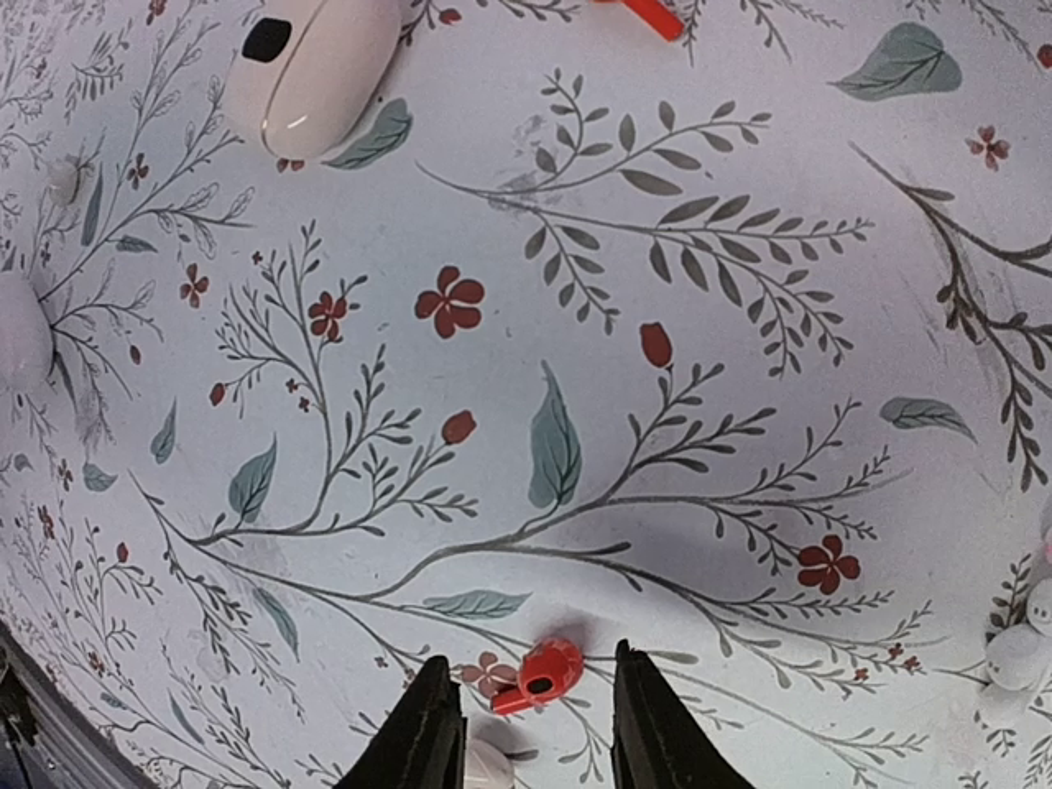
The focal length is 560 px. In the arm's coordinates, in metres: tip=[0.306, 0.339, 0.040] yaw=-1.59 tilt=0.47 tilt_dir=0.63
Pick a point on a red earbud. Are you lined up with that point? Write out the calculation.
Red earbud: at (539, 676)
Where the gripper would land: (576, 603)
Error right in the image ~ -0.006 m
Error up in the image ~ -0.013 m
Image right, in the arm's axes = (cos(yaw), sin(yaw)) = (cos(-1.59), sin(-1.59)) = (-0.019, -1.000)
Image up, in the arm's axes = (-sin(yaw), cos(yaw)) = (1.000, -0.019)
Move = error right * image right + error up * image up = -0.006 * (-0.019, -1.000) + (-0.013) * (1.000, -0.019) = (-0.013, 0.006) m
New position = tip + move = (0.306, 0.339) + (-0.013, 0.006) = (0.293, 0.345) m
Distance to move = sqrt((-0.013)**2 + 0.006**2) = 0.014 m
Lined up (within 0.02 m)? 0.014 < 0.02, so yes
